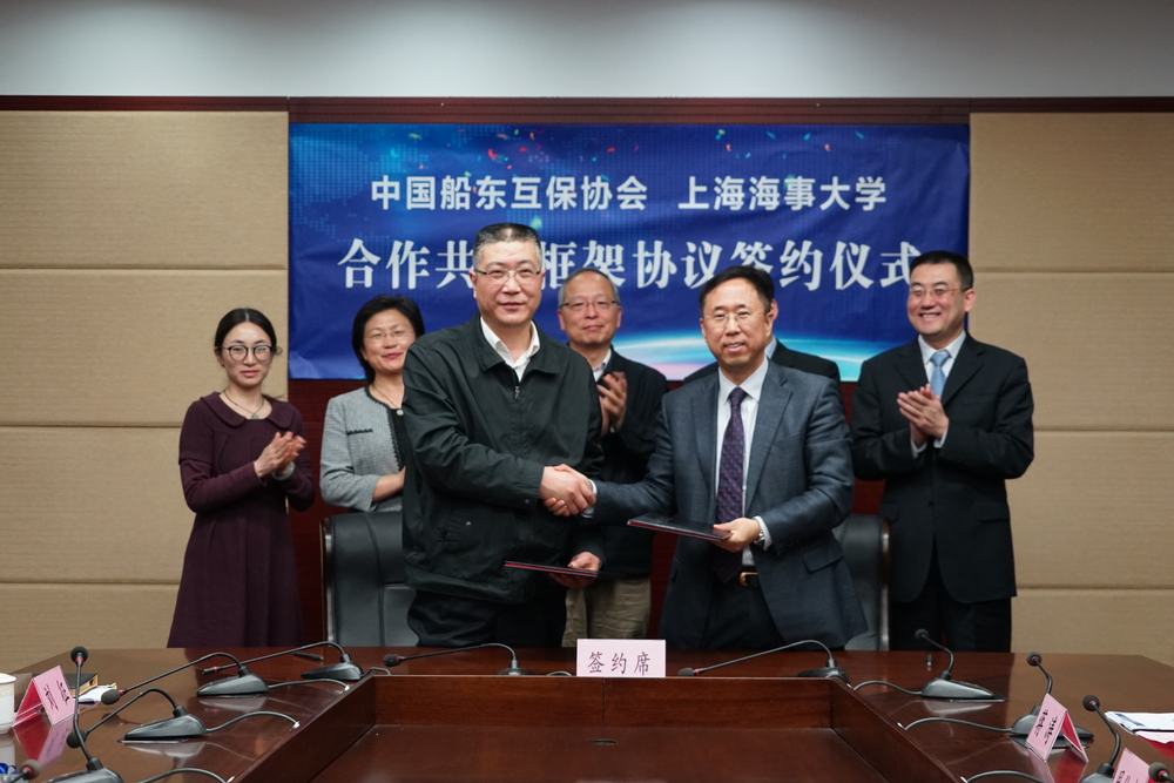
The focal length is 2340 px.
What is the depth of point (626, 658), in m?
5.083
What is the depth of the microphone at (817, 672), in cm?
480.0
